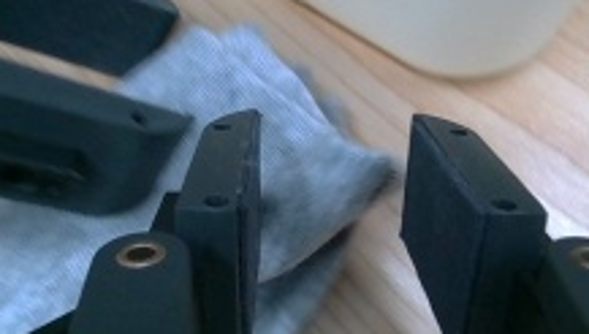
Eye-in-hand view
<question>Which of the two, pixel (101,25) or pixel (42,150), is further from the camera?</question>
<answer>It's pixel (101,25).</answer>
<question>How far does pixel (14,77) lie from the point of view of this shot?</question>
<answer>Roughly 100 mm.</answer>
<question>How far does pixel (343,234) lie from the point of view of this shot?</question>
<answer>Maybe 131 mm.</answer>
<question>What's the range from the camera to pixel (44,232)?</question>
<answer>About 114 mm.</answer>
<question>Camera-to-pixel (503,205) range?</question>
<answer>Roughly 73 mm.</answer>
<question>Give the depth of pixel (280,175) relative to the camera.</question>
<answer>114 mm from the camera.</answer>
